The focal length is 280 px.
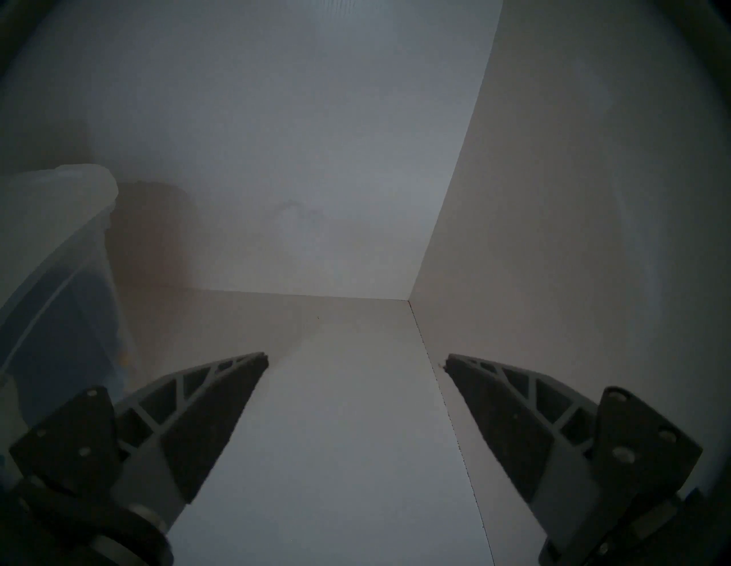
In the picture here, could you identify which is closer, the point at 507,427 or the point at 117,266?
the point at 507,427

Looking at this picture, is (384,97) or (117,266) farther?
(117,266)

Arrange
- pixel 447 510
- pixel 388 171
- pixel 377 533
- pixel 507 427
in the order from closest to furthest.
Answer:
pixel 507 427 < pixel 377 533 < pixel 447 510 < pixel 388 171

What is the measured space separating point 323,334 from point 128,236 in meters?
0.328

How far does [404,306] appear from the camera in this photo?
1.620 ft

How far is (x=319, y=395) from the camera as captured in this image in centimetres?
33.2

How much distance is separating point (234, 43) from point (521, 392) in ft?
1.234

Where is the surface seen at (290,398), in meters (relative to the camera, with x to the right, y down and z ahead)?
(-0.085, 0.142, 0.322)

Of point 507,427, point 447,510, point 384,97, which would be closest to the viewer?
point 507,427

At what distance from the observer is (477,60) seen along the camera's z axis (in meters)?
0.279

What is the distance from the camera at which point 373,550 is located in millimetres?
210

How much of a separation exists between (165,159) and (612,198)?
44.9 centimetres

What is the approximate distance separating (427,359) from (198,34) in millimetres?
495

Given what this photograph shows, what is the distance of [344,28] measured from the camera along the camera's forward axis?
253 mm

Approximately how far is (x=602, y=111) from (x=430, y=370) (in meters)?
0.349

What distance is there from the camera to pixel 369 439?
0.298 meters

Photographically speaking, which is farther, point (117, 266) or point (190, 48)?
point (117, 266)

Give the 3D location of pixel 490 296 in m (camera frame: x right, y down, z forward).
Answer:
(0.136, 0.017, 0.284)

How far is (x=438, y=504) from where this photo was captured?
25.1 centimetres

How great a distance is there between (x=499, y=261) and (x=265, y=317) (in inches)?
13.02

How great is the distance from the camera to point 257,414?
0.299m

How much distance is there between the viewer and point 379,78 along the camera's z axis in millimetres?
289

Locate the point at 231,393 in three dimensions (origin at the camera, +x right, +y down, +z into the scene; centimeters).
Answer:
(-4.1, 3.6, 8.4)
